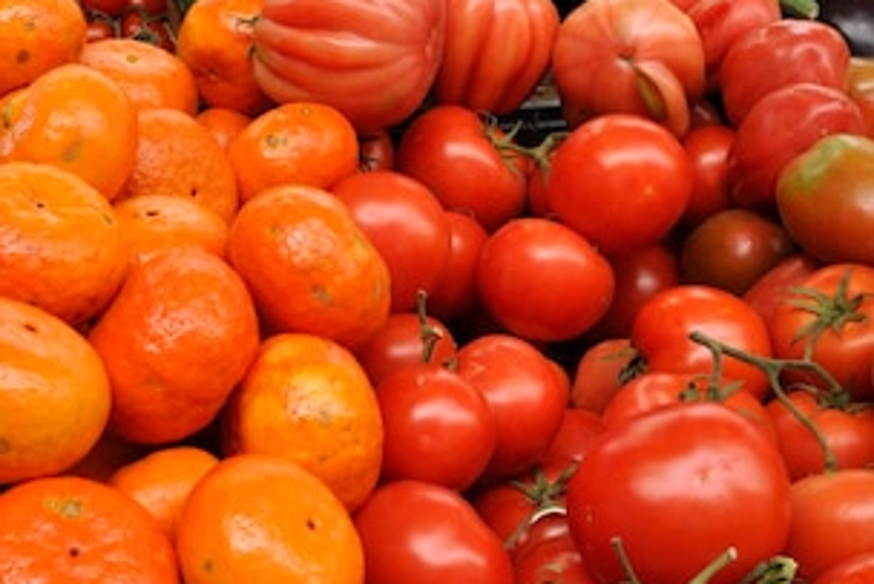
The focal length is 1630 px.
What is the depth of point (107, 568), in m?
0.537
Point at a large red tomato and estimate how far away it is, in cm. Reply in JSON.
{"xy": [355, 27], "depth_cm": 73.4}
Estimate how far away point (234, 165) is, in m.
0.731
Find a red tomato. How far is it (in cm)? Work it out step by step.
Location: (679, 499)
Edge pixels: (567, 513), (789, 484)
Span in the image = sqrt((789 - 567)^2 + (513 - 484)^2) = 224 px
True span: about 7.6 cm
Depth = focal length * true span / span in the image = 1630 * 7.6 / 224 = 55.3 cm
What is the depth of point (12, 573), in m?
0.531
